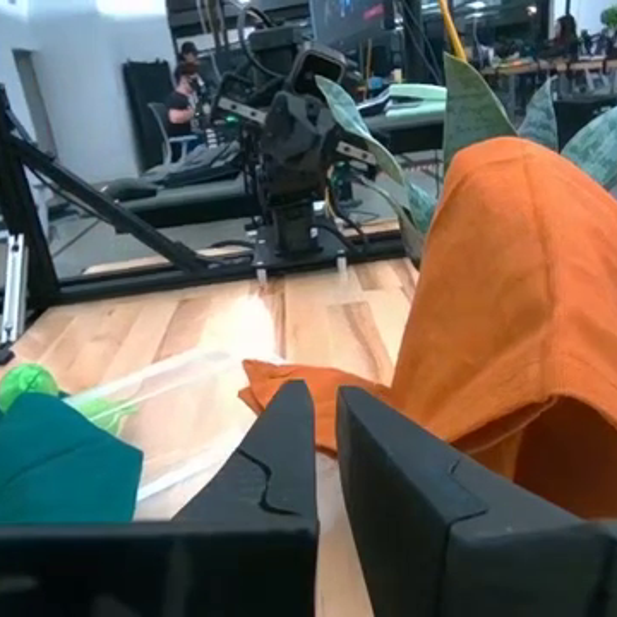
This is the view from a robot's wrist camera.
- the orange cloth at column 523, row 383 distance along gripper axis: 5 centimetres
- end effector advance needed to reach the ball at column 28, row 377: 32 centimetres
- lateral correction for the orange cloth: Right
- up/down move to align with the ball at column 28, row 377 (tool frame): Down: 16 centimetres
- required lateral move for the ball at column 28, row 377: Left
